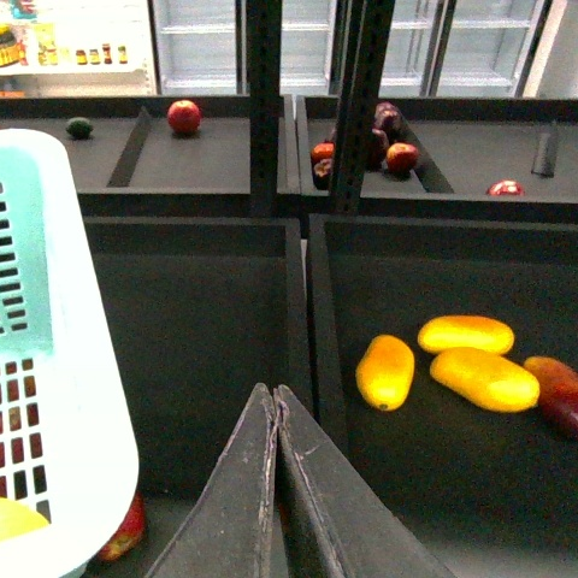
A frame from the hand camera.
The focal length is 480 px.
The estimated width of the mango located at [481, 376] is 0.068 meters.
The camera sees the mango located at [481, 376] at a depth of 0.573 meters.
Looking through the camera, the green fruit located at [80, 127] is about 1.374 meters away.
